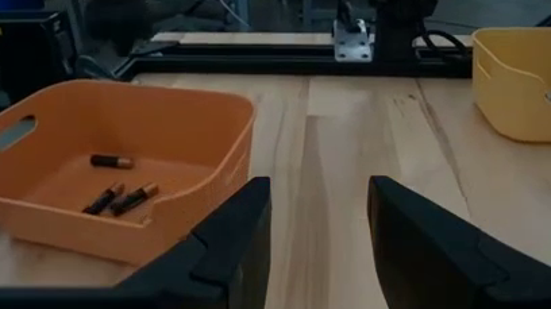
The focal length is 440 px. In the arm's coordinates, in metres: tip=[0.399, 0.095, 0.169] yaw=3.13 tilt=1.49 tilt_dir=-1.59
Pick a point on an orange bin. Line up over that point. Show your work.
Orange bin: at (165, 126)
Where the gripper would land: below the picture
Gap right in the picture ≈ -0.111 m
Gap up in the picture ≈ 0.263 m
Picture right, in the arm's axes = (cos(yaw), sin(yaw)) = (cos(3.13), sin(3.13)) = (-1.000, 0.012)
Picture up, in the arm's axes = (-sin(yaw), cos(yaw)) = (-0.012, -1.000)
Move = gap right × picture right + gap up × picture up = -0.111 × (-1.000, 0.012) + 0.263 × (-0.012, -1.000) = (0.108, -0.264) m
New position = tip + move = (0.399, 0.095) + (0.108, -0.264) = (0.507, -0.169) m
Distance to move = √(0.108² + (-0.264)²) = 0.285 m
Already lined up (within 0.02 m)? 0.285 ≥ 0.02, so no
